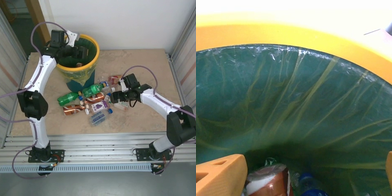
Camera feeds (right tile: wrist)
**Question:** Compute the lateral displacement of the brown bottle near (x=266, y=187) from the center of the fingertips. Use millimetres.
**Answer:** Roughly 60 mm to the left.

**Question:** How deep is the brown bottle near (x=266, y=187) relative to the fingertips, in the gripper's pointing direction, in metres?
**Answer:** Around 0.066 m forward.

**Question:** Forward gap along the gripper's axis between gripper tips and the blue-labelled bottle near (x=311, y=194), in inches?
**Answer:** 3.9 in from the fingertips.

